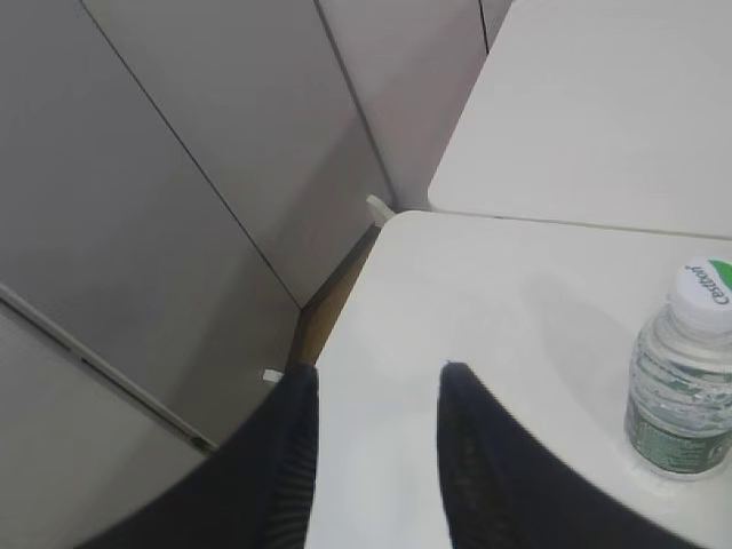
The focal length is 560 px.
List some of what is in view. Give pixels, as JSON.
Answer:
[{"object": "water bottle", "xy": [684, 383]}]

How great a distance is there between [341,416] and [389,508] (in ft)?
0.273

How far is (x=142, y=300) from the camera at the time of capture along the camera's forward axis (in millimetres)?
915

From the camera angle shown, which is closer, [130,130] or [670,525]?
[670,525]

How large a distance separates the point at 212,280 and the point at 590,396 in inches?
32.10

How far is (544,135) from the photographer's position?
597mm

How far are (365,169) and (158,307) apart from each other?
2.201 feet

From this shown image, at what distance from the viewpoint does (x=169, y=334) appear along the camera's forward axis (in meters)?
0.969

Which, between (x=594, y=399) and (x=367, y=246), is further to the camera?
(x=367, y=246)

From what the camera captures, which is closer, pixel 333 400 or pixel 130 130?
pixel 333 400

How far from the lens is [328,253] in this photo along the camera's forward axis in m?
1.420

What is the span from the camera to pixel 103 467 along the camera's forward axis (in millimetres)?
849

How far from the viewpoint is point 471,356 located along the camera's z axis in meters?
0.457

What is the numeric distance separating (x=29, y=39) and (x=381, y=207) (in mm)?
885

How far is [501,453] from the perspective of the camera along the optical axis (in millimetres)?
83

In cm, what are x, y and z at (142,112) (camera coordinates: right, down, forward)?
(-36.6, -23.3, 92.3)

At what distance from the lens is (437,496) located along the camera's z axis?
39.4 centimetres

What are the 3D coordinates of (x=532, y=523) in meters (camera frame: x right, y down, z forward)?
(0.019, 0.031, 0.066)
